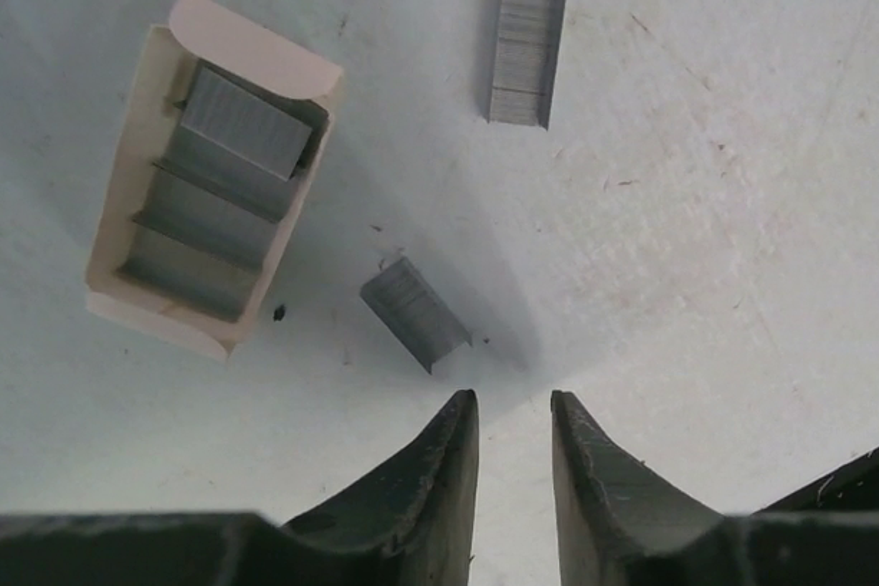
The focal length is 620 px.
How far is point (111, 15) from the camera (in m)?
0.116
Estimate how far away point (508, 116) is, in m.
0.131
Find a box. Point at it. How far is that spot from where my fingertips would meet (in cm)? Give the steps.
Where the fingertips would meet: pixel (512, 405), depth ≈ 14.9 cm
Box: pixel (184, 258), depth ≈ 12.9 cm
Ahead = object depth - fingertip depth = 12.9 - 14.9 = -2.0 cm
Right of the fingertips ≈ -6.9 cm
Down from the fingertips ≈ -3.3 cm
Total distance = √(ahead² + right² + down²) = √((-2.0)² + (-6.9)² + (-3.3)²) = 7.9 cm
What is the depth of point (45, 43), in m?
0.116
